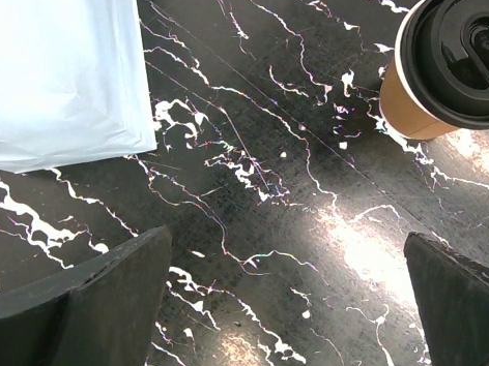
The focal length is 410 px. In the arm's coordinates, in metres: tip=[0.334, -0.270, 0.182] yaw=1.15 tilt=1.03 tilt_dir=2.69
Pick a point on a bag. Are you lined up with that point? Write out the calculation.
Bag: pixel (56, 93)
Going straight down, the gripper lands at: (282, 249)
Error right in the image: about -0.109 m
Error up in the image: about 0.068 m
Image right, in the arm's axes = (cos(yaw), sin(yaw)) = (cos(1.15), sin(1.15)) = (0.408, 0.913)
Image up, in the arm's axes = (-sin(yaw), cos(yaw)) = (-0.913, 0.408)
Move = error right * image right + error up * image up = -0.109 * (0.408, 0.913) + 0.068 * (-0.913, 0.408) = (-0.107, -0.072) m
Goal = tip + move = (0.334, -0.270) + (-0.107, -0.072) = (0.227, -0.342) m
Length of the move = sqrt((-0.107)^2 + (-0.072)^2) = 0.129 m
Lined up (within 0.02 m)? 0.129 >= 0.02, so no
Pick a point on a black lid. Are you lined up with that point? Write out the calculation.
Black lid: pixel (467, 36)
Going straight down, the gripper lands at: (282, 249)
Error right in the image: about 0.098 m
Error up in the image: about 0.116 m
Image right, in the arm's axes = (cos(yaw), sin(yaw)) = (cos(1.15), sin(1.15)) = (0.408, 0.913)
Image up, in the arm's axes = (-sin(yaw), cos(yaw)) = (-0.913, 0.408)
Move = error right * image right + error up * image up = 0.098 * (0.408, 0.913) + 0.116 * (-0.913, 0.408) = (-0.066, 0.137) m
Goal = tip + move = (0.334, -0.270) + (-0.066, 0.137) = (0.268, -0.133) m
Length of the move = sqrt((-0.066)^2 + 0.137^2) = 0.152 m
Lined up (within 0.02 m)? 0.152 >= 0.02, so no
